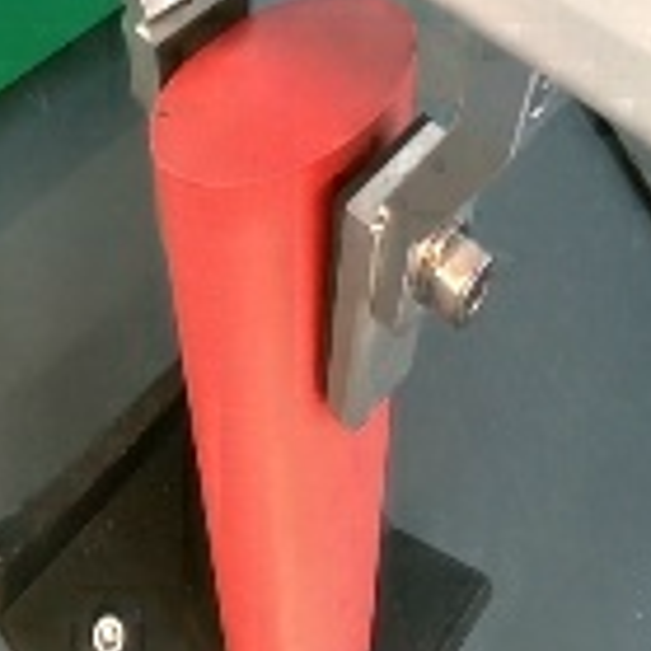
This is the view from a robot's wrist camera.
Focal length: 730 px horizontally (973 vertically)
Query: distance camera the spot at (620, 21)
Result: 0.071 m
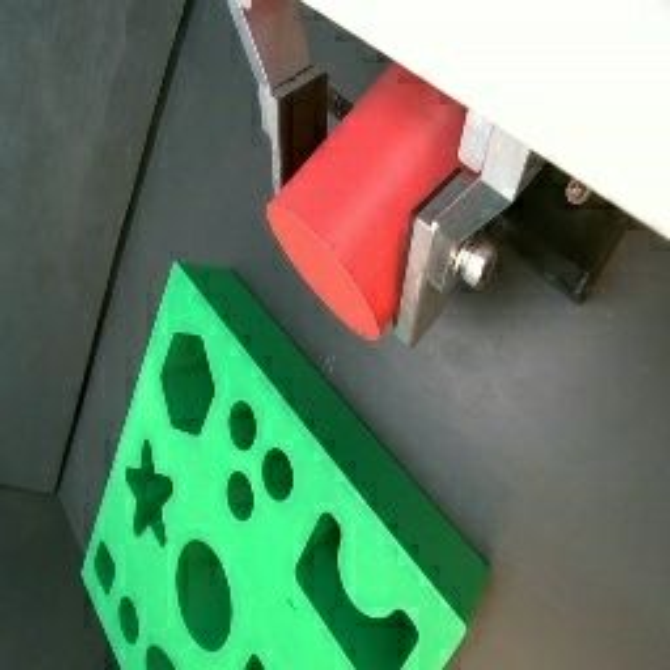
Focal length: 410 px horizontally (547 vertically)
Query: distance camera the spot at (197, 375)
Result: 0.303 m
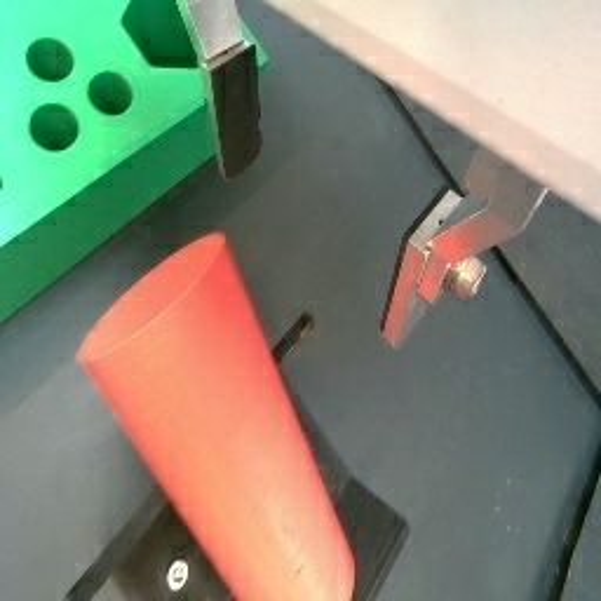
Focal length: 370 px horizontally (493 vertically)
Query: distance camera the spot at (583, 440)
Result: 0.303 m
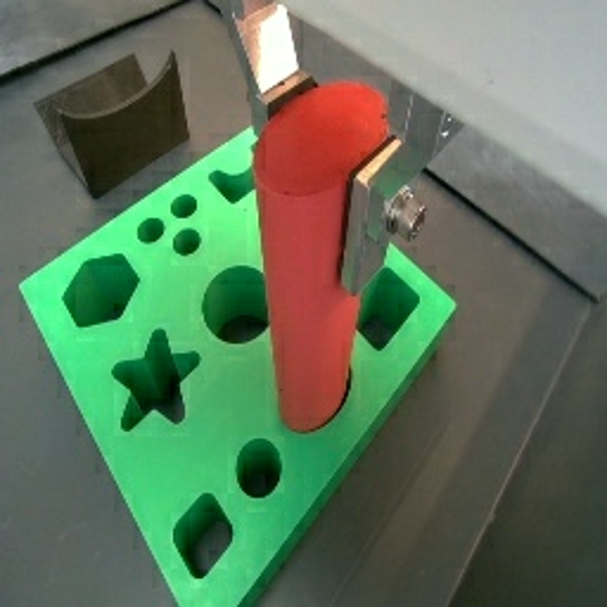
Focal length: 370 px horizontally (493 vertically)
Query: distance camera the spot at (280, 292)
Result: 0.146 m
